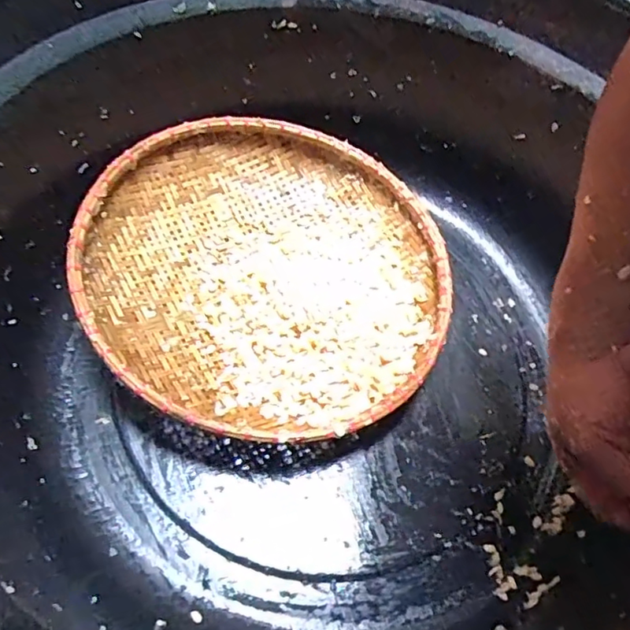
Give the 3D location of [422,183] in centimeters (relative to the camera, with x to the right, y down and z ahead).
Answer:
(13.1, -16.0, 66.7)

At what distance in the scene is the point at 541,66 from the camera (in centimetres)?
53.0

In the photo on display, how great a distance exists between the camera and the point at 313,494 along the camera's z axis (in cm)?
47.3

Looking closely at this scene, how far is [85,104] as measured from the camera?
19.25 inches

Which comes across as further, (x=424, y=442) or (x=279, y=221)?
(x=279, y=221)

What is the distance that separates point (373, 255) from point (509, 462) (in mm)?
251

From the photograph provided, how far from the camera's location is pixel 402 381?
508 millimetres

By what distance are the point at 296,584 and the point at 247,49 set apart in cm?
49.5

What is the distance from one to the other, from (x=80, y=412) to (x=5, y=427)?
0.065m

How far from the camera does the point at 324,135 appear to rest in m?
0.617

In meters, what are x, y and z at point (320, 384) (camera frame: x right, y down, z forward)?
(0.005, 0.063, 0.496)

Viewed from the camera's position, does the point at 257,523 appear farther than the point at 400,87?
No

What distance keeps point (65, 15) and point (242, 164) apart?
23.0 centimetres

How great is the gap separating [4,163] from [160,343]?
19.4 cm

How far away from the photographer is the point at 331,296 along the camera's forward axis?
1.732ft

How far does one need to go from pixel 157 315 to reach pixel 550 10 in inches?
18.37

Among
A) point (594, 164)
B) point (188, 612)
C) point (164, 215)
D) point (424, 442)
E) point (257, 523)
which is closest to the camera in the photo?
point (594, 164)

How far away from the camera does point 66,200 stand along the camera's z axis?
51.2cm

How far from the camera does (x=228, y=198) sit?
614 mm

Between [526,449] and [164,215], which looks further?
[164,215]

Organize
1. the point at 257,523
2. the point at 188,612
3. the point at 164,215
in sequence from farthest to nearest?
the point at 164,215 > the point at 257,523 > the point at 188,612

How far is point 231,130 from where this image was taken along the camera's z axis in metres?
0.603

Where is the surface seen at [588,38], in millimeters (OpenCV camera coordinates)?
(251, -253, 504)
